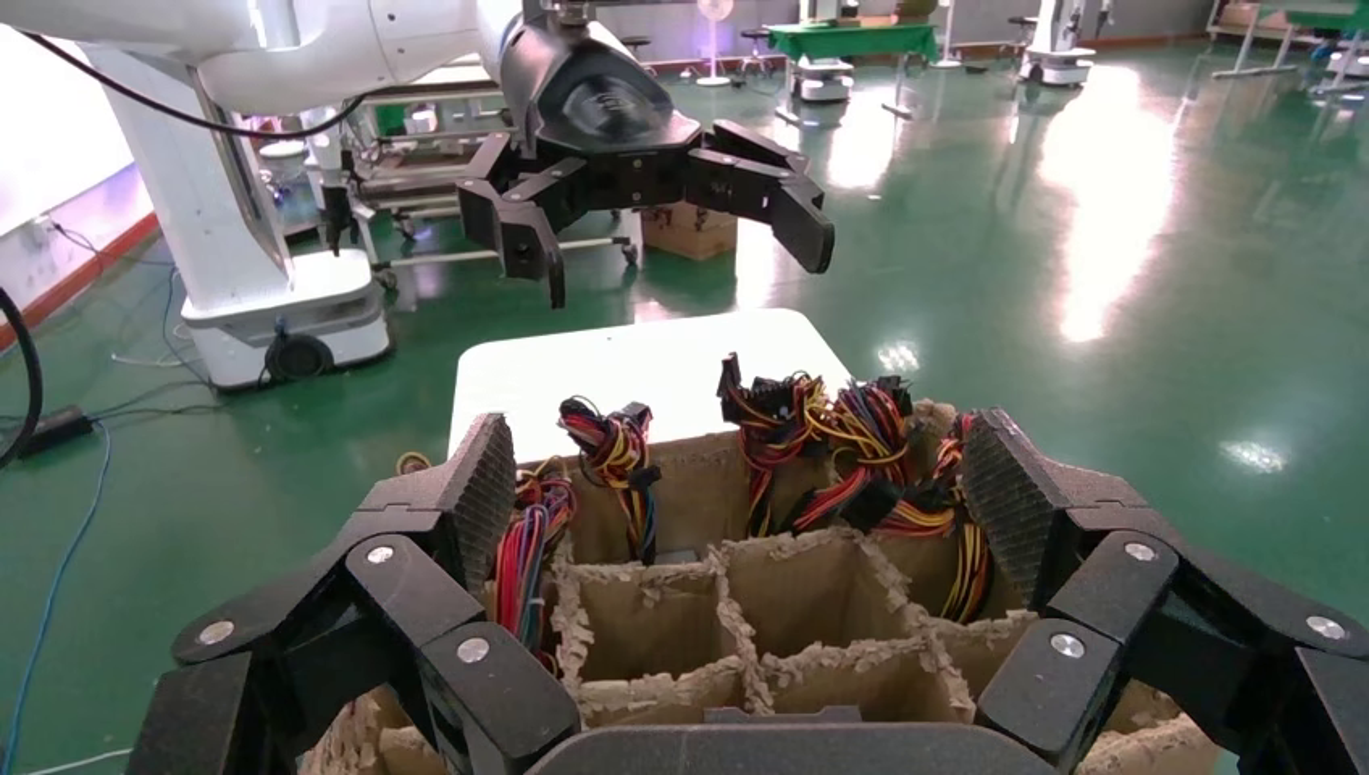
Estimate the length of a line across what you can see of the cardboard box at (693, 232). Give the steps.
Actual size ≈ 46.1 cm
Edges: (643, 219), (737, 243)
Apparent size = √((737 - 643)² + (243 - 219)²) = 97 px
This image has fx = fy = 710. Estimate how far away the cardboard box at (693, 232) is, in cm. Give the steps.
Distance = focal length × actual size / apparent size = 710 × 46.1 / 97 = 337.4 cm
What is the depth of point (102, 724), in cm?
143.4
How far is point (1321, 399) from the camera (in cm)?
230.9
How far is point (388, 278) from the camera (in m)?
3.150
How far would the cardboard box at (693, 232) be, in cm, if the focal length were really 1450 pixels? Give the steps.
Distance = focal length × actual size / apparent size = 1450 × 46.1 / 97 = 689.1 cm
